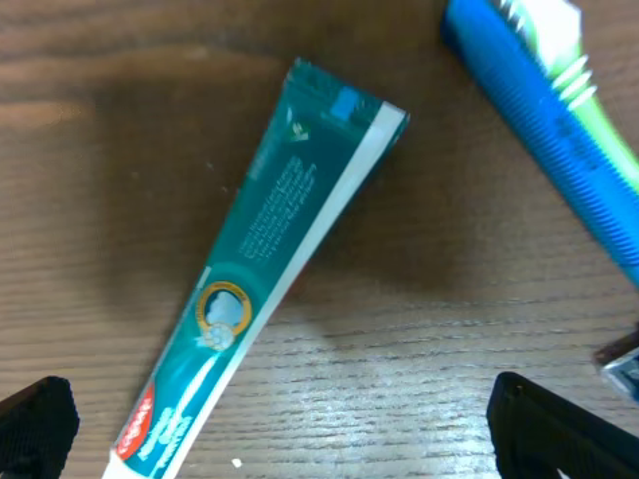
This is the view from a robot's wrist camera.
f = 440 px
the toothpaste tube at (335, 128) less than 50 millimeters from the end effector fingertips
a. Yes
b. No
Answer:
b. No
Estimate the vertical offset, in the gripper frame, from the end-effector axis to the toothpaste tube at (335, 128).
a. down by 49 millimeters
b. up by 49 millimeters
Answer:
b. up by 49 millimeters
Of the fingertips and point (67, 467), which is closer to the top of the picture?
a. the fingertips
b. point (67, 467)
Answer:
a. the fingertips
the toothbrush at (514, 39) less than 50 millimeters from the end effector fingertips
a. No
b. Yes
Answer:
a. No
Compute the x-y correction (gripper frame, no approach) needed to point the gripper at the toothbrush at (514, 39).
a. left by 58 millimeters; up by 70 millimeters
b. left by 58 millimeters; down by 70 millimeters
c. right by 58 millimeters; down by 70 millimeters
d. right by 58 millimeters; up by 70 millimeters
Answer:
d. right by 58 millimeters; up by 70 millimeters
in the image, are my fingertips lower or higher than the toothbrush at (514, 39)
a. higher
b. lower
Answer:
b. lower
